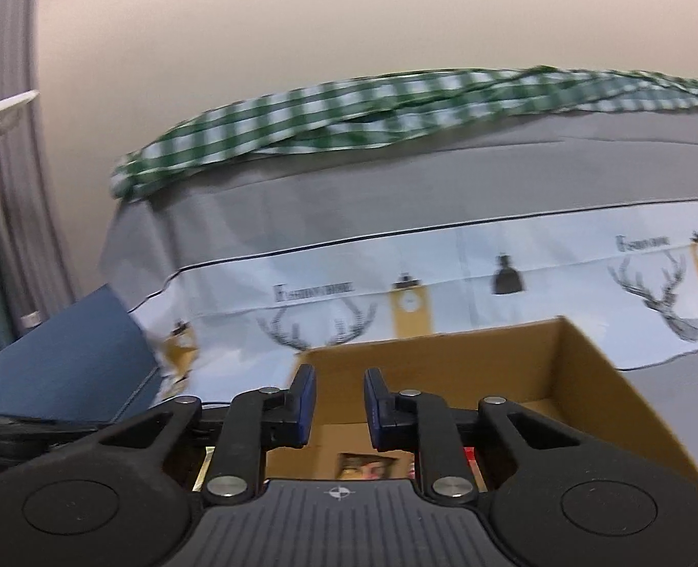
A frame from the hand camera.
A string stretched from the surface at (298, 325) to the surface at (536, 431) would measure 56.3 centimetres.
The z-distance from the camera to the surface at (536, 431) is 7.6 centimetres.
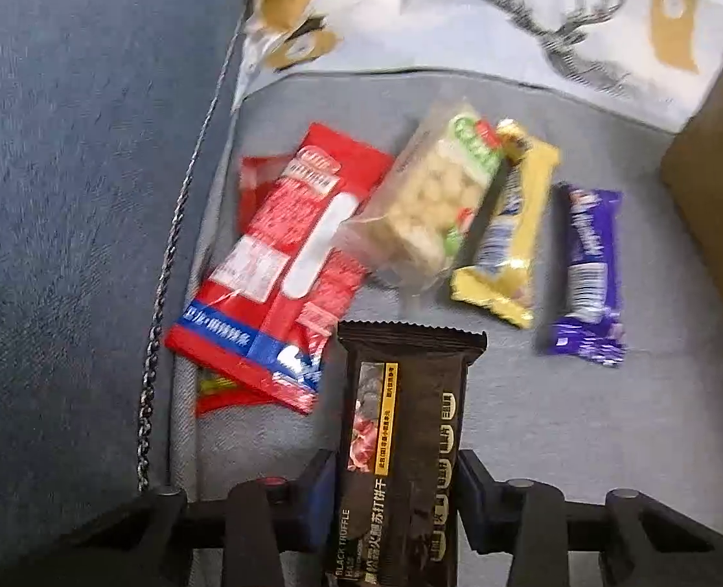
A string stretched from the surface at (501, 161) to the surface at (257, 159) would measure 12.7 centimetres.
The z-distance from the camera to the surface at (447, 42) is 34.5 centimetres.
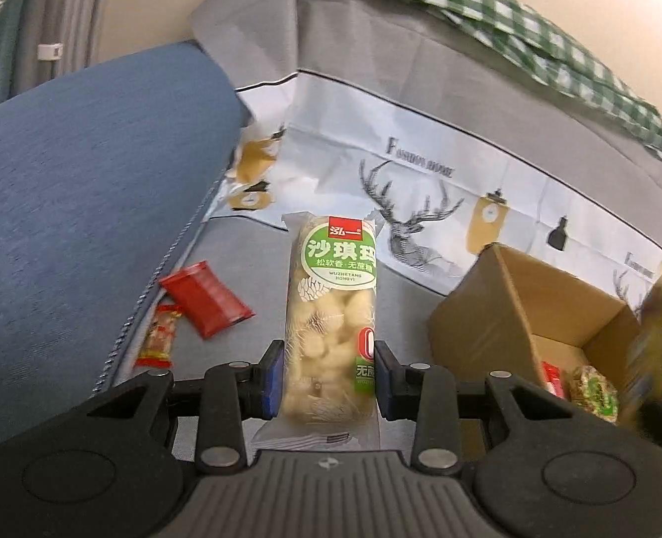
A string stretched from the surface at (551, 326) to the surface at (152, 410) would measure 50.8 centimetres.
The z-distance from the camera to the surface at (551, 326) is 44.3 centimetres.
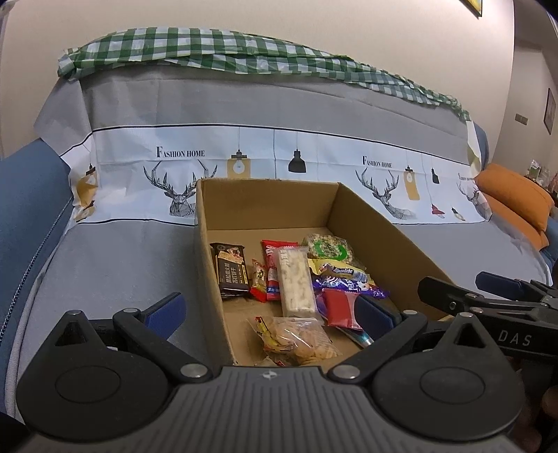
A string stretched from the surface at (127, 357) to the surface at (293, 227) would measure 47.5 centimetres.
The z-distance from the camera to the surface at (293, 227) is 52.6 centimetres.
